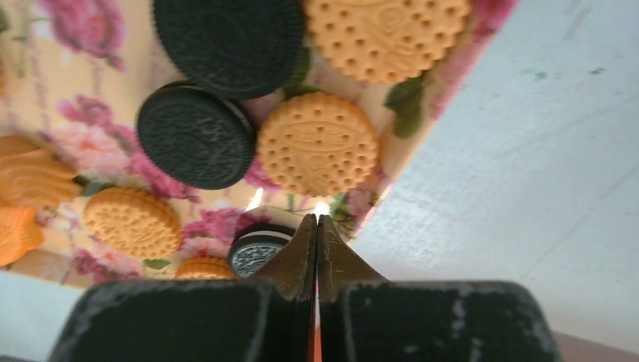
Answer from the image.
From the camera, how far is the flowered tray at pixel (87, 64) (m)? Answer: Somewhere near 0.125 m.
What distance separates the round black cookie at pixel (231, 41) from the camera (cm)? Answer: That's 10.2 cm.
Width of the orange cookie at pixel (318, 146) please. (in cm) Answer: Roughly 4.6 cm.
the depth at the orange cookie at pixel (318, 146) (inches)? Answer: I'd say 4.9 in.
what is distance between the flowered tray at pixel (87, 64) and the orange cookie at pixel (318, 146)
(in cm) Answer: About 9.6 cm, straight-line.
